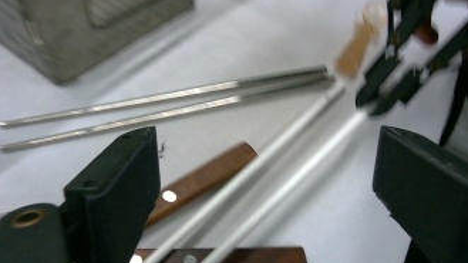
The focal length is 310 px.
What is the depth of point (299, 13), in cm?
32.4
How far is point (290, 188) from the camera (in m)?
0.196
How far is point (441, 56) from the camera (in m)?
0.178
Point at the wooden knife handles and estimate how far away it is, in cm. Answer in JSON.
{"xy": [201, 181], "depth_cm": 17.9}
